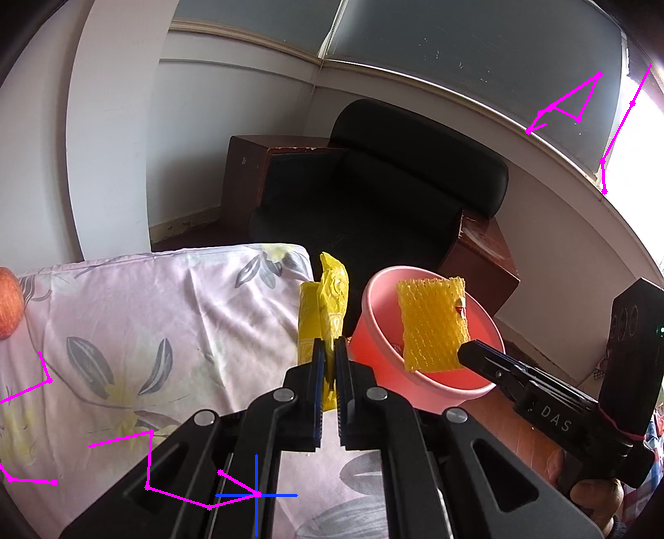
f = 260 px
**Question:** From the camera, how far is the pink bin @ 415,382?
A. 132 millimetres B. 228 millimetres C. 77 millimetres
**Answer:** B. 228 millimetres

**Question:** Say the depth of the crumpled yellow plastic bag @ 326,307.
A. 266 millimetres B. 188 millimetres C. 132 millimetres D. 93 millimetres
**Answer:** C. 132 millimetres

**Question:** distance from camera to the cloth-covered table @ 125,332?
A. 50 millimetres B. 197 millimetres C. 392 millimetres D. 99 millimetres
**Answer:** B. 197 millimetres

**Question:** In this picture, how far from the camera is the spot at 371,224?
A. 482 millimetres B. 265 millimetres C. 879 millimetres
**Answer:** C. 879 millimetres

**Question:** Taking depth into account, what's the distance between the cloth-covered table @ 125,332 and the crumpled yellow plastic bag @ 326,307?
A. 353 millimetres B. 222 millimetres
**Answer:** B. 222 millimetres

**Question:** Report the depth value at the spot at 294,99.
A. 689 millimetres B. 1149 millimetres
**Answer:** B. 1149 millimetres

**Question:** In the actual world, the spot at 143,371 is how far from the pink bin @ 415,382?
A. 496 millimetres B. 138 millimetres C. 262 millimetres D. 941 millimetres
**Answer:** C. 262 millimetres

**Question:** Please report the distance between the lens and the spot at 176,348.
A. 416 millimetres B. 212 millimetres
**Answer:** B. 212 millimetres

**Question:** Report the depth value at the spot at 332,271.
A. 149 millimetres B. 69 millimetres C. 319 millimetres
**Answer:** A. 149 millimetres

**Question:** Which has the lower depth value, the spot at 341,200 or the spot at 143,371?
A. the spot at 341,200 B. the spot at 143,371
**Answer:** B. the spot at 143,371

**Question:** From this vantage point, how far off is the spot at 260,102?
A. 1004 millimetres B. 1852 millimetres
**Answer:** A. 1004 millimetres

